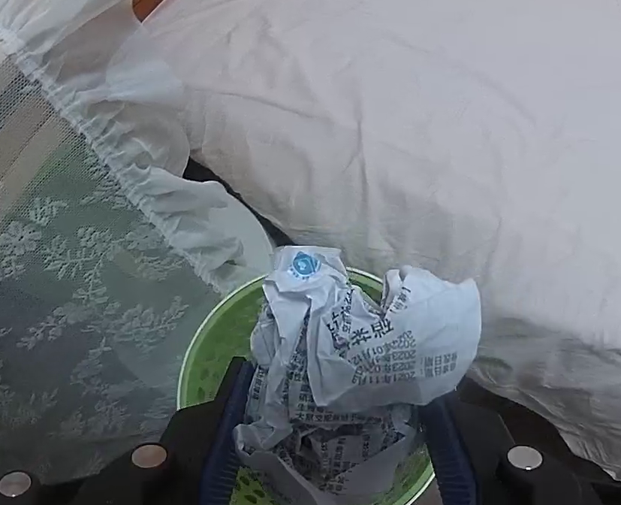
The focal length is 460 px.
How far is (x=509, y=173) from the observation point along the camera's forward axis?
0.485 metres

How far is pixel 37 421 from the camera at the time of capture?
1.329 ft

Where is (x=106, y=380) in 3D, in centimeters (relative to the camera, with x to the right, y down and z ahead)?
(-22.4, 13.9, 45.9)

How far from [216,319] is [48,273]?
177 mm

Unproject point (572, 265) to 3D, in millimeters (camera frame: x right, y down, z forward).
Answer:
(277, 14, 435)

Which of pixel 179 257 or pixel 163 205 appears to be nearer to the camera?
pixel 163 205

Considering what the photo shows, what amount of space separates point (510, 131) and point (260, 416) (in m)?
0.509

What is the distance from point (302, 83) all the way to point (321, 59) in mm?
47

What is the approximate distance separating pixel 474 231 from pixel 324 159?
19.2 centimetres

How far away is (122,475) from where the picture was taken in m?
0.072

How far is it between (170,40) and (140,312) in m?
0.461

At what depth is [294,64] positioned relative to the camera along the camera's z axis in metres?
0.593

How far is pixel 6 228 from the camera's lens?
292mm

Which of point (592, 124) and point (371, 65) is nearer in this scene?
point (592, 124)

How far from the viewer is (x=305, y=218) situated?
55.5 centimetres

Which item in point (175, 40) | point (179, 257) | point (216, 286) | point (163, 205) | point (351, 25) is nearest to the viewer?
point (163, 205)

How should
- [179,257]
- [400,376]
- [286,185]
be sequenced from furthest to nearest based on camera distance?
[286,185] > [179,257] > [400,376]

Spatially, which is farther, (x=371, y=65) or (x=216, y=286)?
(x=371, y=65)

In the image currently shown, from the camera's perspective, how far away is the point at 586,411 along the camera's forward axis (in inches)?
18.86

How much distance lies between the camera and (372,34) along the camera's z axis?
1.947 ft

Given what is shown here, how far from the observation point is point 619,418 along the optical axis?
17.32 inches

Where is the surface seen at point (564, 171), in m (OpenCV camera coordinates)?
(0.293, -0.094, 0.474)

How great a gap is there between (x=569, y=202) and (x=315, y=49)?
387 mm
